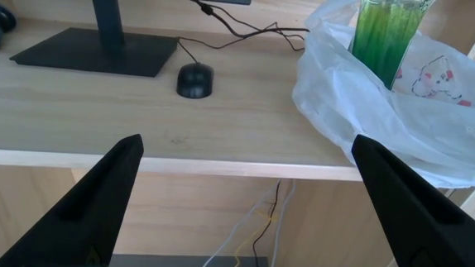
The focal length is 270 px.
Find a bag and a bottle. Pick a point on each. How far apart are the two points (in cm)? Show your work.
Bag: at (395, 107), depth: about 24.1 cm
Bottle: at (387, 33), depth: about 27.4 cm
Difference in the image plane: about 8.3 cm
Depth difference = 27.4 - 24.1 = 3.3 cm
Straight-line distance = sqrt(difference in the image plane^2 + depth difference^2) = sqrt(8.3^2 + 3.3^2) = 8.9 cm
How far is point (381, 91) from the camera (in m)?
0.252
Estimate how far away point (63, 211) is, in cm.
8.1
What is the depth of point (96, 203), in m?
0.085
